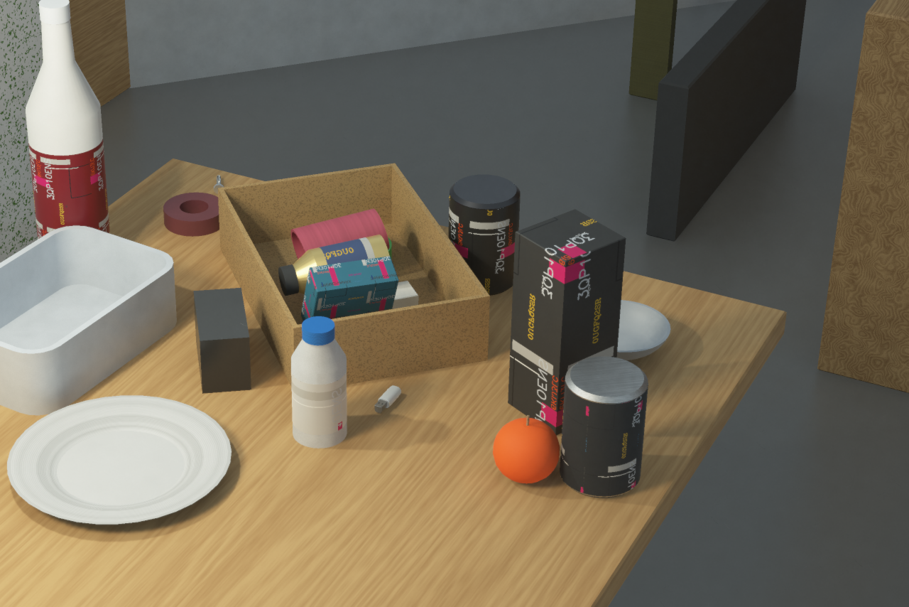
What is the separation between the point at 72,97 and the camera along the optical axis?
203.0 cm

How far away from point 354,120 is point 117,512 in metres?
2.927

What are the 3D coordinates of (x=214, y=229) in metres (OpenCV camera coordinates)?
(-0.265, -0.081, 2.225)

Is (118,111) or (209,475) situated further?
(118,111)

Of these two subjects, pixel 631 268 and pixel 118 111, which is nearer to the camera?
pixel 631 268

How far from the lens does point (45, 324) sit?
80.58 inches

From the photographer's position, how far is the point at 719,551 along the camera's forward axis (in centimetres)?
328.2

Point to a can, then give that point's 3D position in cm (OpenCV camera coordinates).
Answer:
(603, 426), at (13.1, 10.9, 177.4)

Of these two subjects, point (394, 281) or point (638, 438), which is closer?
point (638, 438)

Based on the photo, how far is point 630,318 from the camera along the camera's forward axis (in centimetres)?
206.6

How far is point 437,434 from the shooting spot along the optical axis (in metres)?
1.899

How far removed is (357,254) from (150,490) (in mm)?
359

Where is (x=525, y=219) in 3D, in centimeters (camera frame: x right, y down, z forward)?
(14.9, -17.6, 423.6)

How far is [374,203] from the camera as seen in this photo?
222.6 centimetres

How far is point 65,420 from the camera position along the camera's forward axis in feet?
6.179

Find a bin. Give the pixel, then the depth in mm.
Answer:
(67, 299), 2090 mm

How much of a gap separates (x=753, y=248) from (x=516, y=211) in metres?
2.139

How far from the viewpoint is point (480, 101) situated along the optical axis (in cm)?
472.9

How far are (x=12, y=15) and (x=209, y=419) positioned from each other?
2.202 ft
